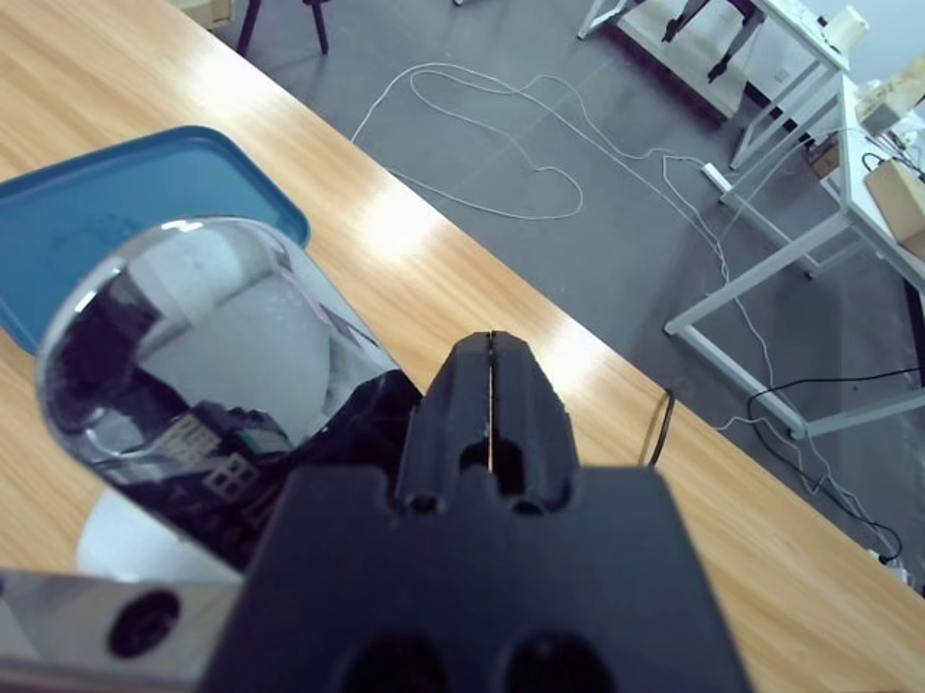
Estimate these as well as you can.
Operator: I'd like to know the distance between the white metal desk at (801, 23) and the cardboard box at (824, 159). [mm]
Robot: 1446 mm
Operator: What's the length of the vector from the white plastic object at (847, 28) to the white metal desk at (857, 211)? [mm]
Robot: 1841 mm
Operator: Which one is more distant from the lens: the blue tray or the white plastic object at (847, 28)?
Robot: The white plastic object
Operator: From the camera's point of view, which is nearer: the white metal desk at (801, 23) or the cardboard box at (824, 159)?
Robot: The white metal desk
